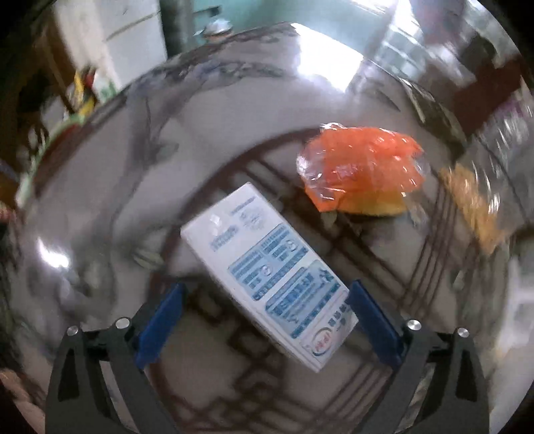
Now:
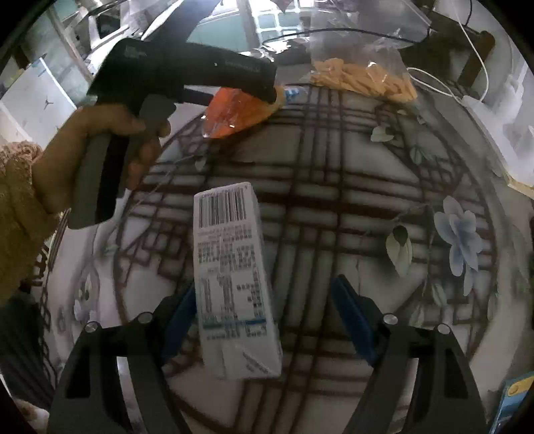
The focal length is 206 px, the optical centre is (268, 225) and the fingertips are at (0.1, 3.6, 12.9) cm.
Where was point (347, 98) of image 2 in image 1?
[458, 221]
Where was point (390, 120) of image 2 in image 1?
[469, 265]
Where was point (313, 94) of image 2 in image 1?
[440, 195]
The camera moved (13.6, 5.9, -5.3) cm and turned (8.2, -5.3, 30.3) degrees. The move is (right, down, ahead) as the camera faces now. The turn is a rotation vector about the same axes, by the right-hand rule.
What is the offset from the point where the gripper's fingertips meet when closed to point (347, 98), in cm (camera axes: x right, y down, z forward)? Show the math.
Match in image 1: (458, 221)
Lens distortion: too large to triangulate
Depth by eye ≈ 22.8 cm
Right of the camera ≈ 11.0 cm
Down from the camera ≈ -17.4 cm
Offset = (right, down, depth) − fingertips = (11.0, -17.4, 22.8) − (0.1, 3.6, 12.9) = (10.9, -21.0, 9.9) cm
Would the fingertips close on that exact spot? no
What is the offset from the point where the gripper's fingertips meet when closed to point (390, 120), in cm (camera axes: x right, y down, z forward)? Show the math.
Match in image 1: (469, 265)
Lens distortion: too large to triangulate
Depth by eye ≈ 20.1 cm
Right of the camera ≈ 15.5 cm
Down from the camera ≈ -13.3 cm
Offset = (right, down, depth) − fingertips = (15.5, -13.3, 20.1) − (0.1, 3.6, 12.9) = (15.4, -16.9, 7.2) cm
Would the fingertips close on that exact spot? no
